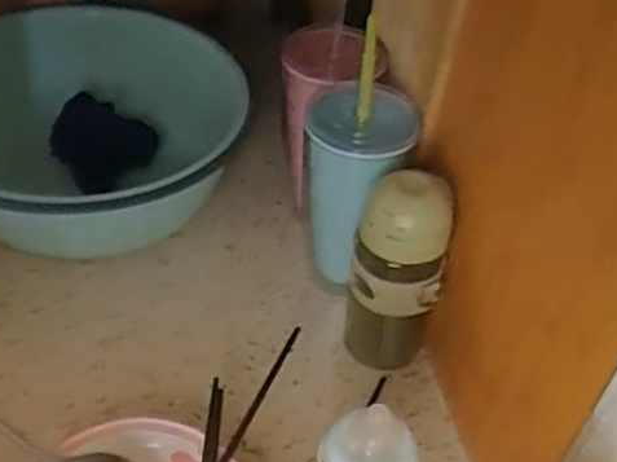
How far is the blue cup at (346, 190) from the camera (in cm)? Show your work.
Endpoints: (407, 97), (319, 275)
Physical size ≈ 18.3 cm
Apparent size = sqrt((407 - 319)^2 + (275 - 97)^2) = 199 px
Focal length ≈ 820 px
Distance from the camera = focal length * physical size / apparent size = 820 * 18.3 / 199 = 75.4 cm
